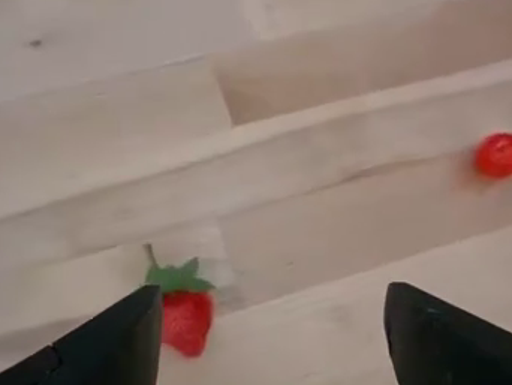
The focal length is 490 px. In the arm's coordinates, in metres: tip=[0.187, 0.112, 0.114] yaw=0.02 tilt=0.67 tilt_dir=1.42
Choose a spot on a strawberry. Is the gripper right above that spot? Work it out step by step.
Strawberry: pixel (181, 316)
Where the gripper would land: (206, 343)
Gap right in the image ~ -0.012 m
Gap up in the image ~ 0.011 m
Image right, in the arm's axes = (cos(yaw), sin(yaw)) = (cos(0.02), sin(0.02)) = (1.000, 0.020)
Image up, in the arm's axes = (-sin(yaw), cos(yaw)) = (-0.020, 1.000)
Move = gap right * image right + gap up * image up = -0.012 * (1.000, 0.020) + 0.011 * (-0.020, 1.000) = (-0.012, 0.011) m
New position = tip + move = (0.187, 0.112) + (-0.012, 0.011) = (0.175, 0.123) m
Length of the move = sqrt((-0.012)**2 + 0.011**2) = 0.016 m
Lined up (within 0.02 m)? 0.016 < 0.02, so yes
